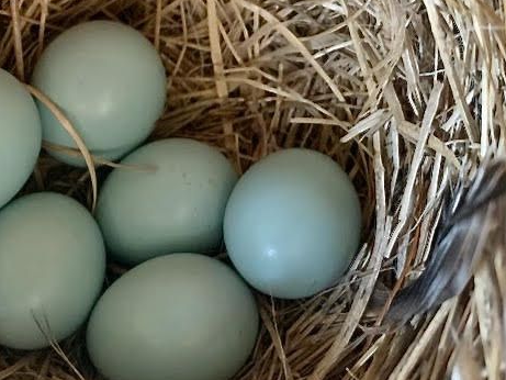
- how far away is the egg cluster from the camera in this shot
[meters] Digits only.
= 0.182
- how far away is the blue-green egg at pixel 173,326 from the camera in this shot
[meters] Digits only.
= 0.171
